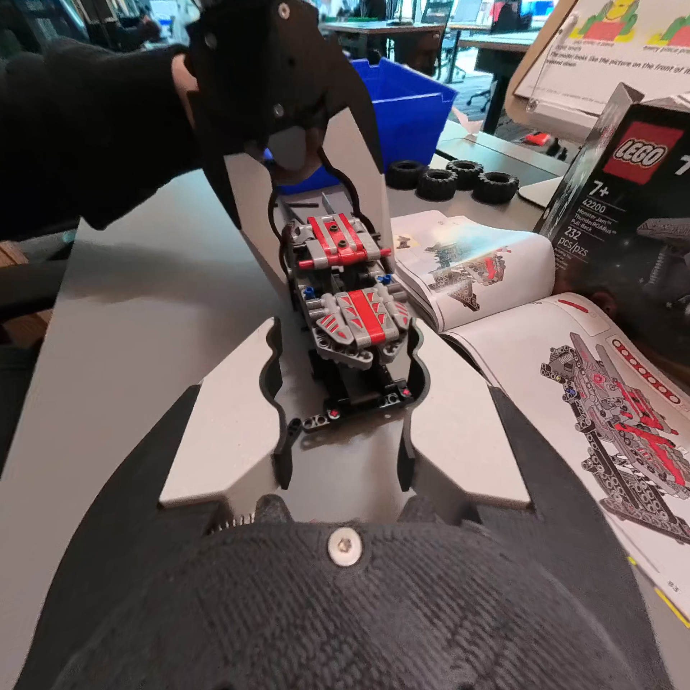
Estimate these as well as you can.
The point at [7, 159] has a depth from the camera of 22.1 centimetres.
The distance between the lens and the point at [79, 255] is 32.8 centimetres.
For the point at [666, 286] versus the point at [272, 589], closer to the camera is the point at [272, 589].
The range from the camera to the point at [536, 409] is 19.5 centimetres.
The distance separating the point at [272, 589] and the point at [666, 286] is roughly 29.1 centimetres.
